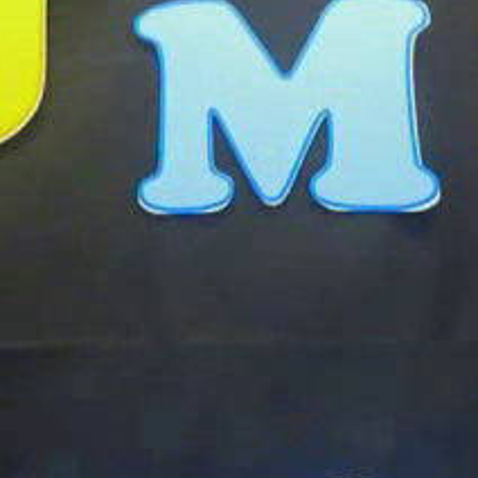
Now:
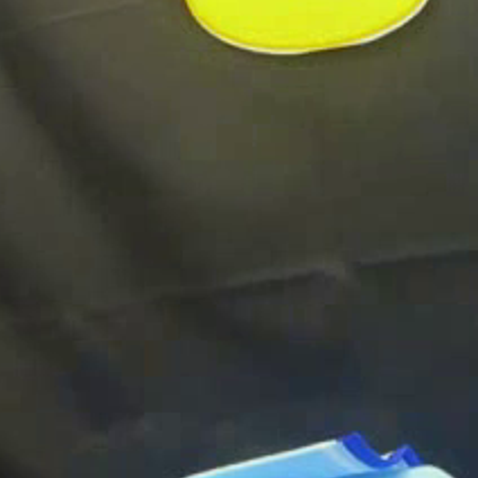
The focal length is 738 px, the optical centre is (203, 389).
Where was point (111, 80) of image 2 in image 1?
out of view
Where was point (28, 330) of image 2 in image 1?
out of view
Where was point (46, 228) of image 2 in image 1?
out of view
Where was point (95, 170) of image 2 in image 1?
out of view
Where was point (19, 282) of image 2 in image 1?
out of view
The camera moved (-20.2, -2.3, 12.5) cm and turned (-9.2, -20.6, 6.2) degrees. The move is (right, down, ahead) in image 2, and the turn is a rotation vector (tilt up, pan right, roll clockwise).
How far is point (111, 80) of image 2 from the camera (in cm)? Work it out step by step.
Match in image 1: out of view, so can't triangulate
Depth by eye ≈ 75.2 cm
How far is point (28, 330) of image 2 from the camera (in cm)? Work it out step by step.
Match in image 1: out of view, so can't triangulate
Depth by eye ≈ 88.4 cm
